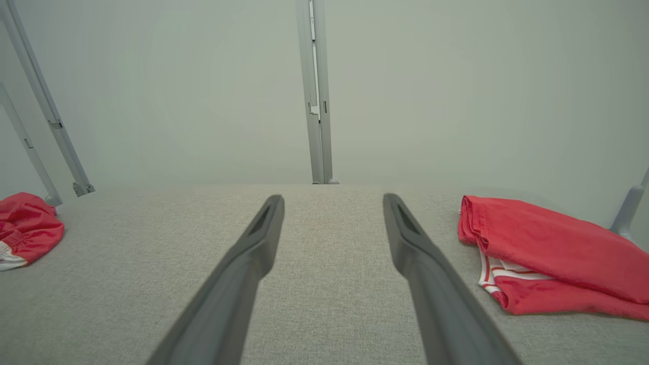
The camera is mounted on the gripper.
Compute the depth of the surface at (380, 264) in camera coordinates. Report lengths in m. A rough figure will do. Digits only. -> 0.30
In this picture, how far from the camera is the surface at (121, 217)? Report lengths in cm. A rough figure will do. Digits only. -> 45
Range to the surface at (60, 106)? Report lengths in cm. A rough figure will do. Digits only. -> 93
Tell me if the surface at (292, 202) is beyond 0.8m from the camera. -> no
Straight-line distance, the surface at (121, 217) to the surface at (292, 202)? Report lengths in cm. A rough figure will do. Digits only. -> 31
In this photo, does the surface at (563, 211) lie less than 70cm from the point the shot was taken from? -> yes
